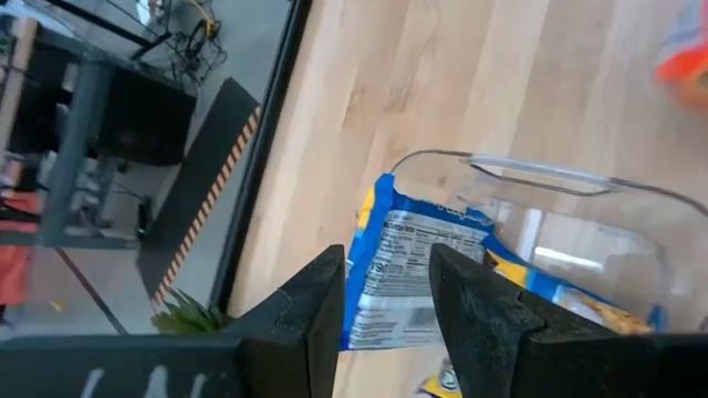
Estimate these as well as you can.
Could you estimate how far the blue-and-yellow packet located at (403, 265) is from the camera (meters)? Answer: 0.219m
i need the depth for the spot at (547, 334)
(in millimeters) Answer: 57mm
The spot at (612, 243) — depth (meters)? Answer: 0.243m
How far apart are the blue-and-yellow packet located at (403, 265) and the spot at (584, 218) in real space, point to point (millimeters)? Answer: 142mm
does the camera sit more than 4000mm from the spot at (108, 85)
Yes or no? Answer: no
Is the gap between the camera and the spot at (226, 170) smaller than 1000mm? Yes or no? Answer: no
